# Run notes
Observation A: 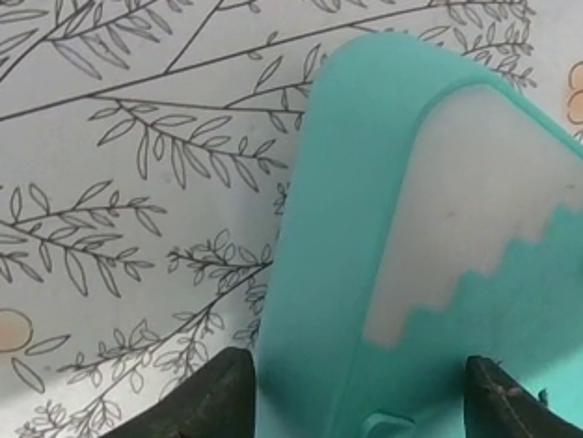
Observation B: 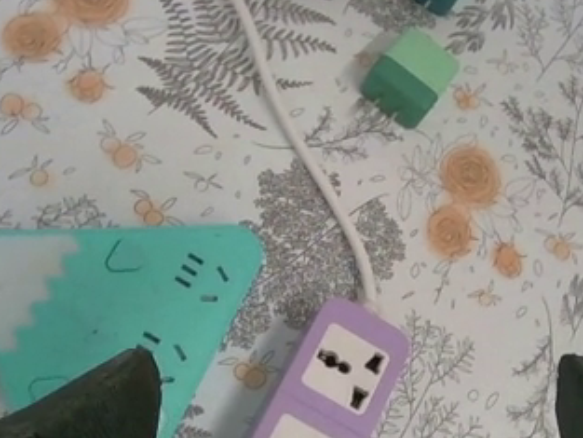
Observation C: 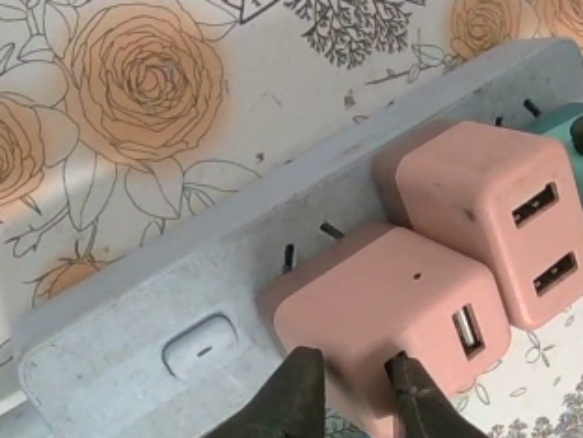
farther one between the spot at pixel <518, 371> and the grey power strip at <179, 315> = the spot at pixel <518, 371>
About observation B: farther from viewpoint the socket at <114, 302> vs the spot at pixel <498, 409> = the spot at pixel <498, 409>
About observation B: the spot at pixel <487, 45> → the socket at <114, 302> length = 29.6 cm
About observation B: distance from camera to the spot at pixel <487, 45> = 47.5 cm
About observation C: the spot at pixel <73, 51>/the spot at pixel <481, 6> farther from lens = the spot at pixel <481, 6>
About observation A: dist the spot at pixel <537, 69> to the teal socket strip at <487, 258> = 7.4 cm
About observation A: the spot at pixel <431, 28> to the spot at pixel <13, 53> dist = 9.0 cm
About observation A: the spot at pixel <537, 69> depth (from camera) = 18.5 cm
